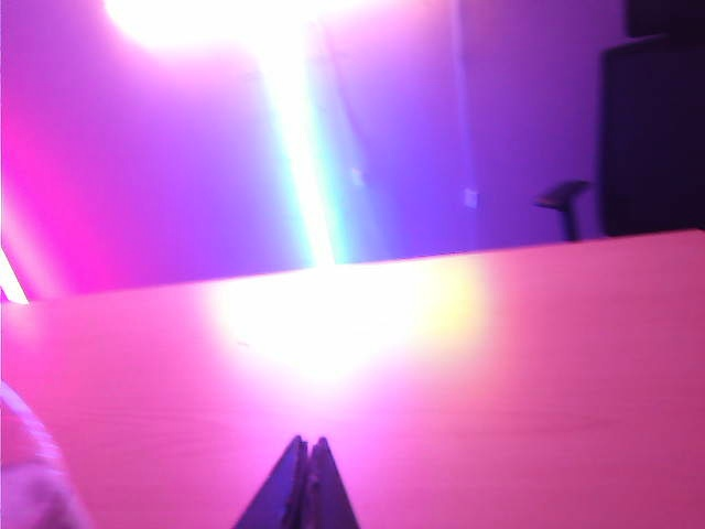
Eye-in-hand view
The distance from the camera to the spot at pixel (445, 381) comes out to 44.4 cm.
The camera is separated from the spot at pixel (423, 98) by 171.1 cm.
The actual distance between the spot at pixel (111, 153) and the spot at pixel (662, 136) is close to 191.1 cm.
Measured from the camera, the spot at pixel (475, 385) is 43.2 cm away.
